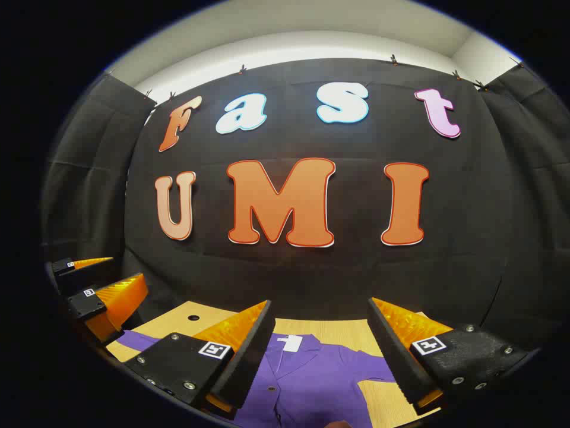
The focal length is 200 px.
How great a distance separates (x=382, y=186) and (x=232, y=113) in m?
0.65

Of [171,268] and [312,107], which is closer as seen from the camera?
[312,107]

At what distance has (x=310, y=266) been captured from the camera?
0.62 m

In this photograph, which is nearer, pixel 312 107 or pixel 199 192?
pixel 312 107

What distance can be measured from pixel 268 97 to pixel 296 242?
632 mm

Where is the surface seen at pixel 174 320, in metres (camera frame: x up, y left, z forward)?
(-0.508, 0.513, 0.603)

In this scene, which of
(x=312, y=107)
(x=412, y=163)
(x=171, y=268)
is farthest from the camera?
(x=171, y=268)

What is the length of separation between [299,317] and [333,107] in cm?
93.0

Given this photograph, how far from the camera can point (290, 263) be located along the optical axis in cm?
63.9

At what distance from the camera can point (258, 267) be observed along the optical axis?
26.47 inches

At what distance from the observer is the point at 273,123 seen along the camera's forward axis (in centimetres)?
61.4

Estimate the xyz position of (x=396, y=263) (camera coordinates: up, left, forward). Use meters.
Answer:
(-0.197, -0.383, 0.559)

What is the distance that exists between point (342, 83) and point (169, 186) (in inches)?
33.63

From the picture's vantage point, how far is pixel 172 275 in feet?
2.61

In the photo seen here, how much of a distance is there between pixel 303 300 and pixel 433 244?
1.784 ft

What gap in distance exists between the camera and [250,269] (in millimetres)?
683

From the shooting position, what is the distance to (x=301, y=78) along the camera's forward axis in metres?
0.58

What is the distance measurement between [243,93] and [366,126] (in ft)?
1.74

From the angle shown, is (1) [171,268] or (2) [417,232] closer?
(2) [417,232]

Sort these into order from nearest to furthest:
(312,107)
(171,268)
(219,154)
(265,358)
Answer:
(265,358) → (312,107) → (219,154) → (171,268)

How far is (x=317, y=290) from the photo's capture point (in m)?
0.64

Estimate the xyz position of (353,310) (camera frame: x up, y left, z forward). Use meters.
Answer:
(-0.436, -0.257, 0.631)

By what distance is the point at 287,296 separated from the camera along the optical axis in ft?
2.21
